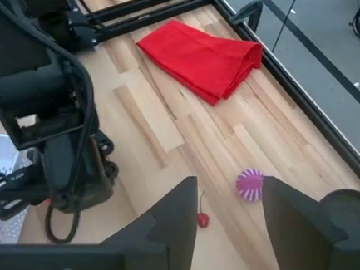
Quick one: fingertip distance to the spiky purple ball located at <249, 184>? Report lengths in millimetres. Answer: 349mm.
